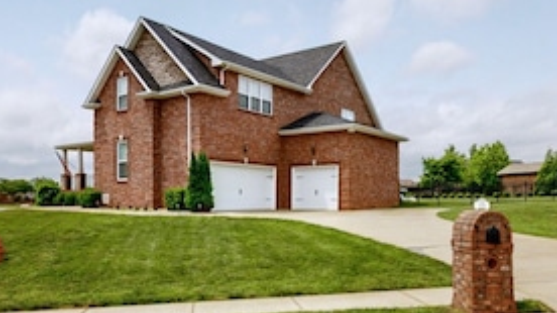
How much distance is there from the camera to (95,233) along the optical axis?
13836 mm

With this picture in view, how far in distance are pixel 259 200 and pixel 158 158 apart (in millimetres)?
5953

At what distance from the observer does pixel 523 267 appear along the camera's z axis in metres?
11.0

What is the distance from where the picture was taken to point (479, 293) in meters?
7.26

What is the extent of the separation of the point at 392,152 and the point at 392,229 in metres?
14.7

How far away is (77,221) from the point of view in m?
15.9

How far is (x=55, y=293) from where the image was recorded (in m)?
8.84

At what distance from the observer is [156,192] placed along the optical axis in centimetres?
2614

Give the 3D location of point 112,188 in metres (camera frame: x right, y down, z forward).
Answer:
(-9.14, 1.77, 27.70)

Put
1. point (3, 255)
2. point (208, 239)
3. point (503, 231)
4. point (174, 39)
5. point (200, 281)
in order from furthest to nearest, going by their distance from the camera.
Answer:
point (174, 39)
point (208, 239)
point (3, 255)
point (200, 281)
point (503, 231)

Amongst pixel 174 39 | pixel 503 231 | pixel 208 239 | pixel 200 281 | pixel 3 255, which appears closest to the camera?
pixel 503 231

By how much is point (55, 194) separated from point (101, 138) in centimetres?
489

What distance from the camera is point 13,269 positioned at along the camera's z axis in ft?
34.3

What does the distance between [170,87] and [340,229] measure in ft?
44.3

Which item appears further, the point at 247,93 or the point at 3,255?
the point at 247,93

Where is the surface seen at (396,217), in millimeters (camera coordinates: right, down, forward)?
(4984, 2628, 22620)

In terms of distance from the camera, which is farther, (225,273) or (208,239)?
(208,239)

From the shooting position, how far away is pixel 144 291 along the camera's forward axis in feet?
29.0

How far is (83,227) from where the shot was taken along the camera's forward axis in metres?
14.6

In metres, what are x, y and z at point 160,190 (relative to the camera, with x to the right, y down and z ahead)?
(-6.15, 1.78, 26.31)

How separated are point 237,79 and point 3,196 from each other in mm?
37305

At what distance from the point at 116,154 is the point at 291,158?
9.72 meters

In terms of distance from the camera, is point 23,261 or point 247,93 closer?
point 23,261
